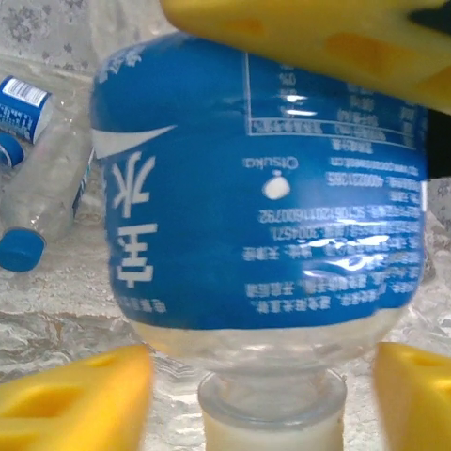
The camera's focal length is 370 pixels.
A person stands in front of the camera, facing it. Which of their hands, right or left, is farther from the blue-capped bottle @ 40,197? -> left
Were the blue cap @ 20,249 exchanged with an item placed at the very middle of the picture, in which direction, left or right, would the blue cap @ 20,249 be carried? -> right
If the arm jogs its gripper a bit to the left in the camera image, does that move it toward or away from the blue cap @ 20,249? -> toward
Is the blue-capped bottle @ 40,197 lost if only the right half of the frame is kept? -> yes
